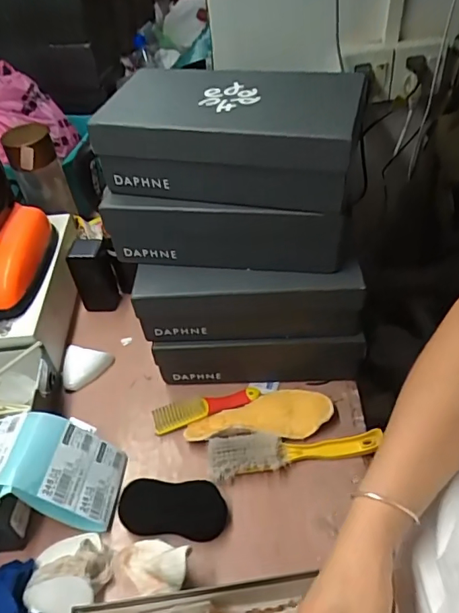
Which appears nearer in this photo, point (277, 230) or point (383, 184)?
point (277, 230)

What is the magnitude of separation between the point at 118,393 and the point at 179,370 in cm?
10.6

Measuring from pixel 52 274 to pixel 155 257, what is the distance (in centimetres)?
25.5

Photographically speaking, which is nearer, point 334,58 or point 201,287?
point 201,287

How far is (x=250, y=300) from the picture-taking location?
63.4cm

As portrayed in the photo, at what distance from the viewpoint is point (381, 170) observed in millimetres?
883

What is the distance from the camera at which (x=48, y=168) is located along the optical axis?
860 millimetres

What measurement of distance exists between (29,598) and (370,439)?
452 millimetres

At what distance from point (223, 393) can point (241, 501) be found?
0.177 m

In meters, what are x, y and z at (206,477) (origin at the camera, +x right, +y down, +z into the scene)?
(-0.029, 0.223, 0.635)

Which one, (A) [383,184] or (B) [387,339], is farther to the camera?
(B) [387,339]

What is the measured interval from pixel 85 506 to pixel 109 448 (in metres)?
0.081

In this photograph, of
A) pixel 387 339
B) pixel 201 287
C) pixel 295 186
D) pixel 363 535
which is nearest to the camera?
pixel 363 535

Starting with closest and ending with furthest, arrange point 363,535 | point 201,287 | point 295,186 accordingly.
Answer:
point 363,535
point 295,186
point 201,287

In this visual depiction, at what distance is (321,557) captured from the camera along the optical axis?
0.572 m

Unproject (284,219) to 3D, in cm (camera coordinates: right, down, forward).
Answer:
(6.3, -10.1, 56.5)

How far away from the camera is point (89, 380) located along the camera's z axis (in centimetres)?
76.2

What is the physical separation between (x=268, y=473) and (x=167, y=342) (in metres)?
0.222

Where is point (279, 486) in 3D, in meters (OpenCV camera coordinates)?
(0.065, 0.232, 0.633)

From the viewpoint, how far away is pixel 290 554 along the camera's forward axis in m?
0.579

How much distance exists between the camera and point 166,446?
27.03 inches

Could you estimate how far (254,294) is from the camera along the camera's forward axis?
24.33 inches

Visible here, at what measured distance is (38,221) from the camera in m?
0.796
